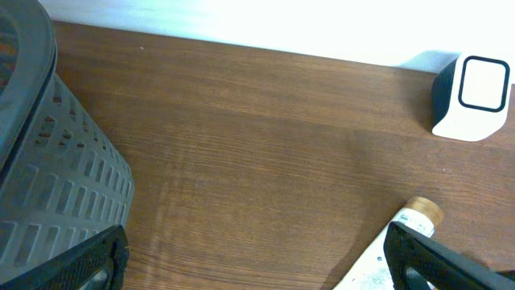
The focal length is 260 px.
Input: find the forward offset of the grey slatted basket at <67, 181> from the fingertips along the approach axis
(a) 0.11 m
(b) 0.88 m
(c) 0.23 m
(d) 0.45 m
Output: a
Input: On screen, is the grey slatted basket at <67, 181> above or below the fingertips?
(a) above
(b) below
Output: a
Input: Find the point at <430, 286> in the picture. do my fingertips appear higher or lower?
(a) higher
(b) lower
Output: a
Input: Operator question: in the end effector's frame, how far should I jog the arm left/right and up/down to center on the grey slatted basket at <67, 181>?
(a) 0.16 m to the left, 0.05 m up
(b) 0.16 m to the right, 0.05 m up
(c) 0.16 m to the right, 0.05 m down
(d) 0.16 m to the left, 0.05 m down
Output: d
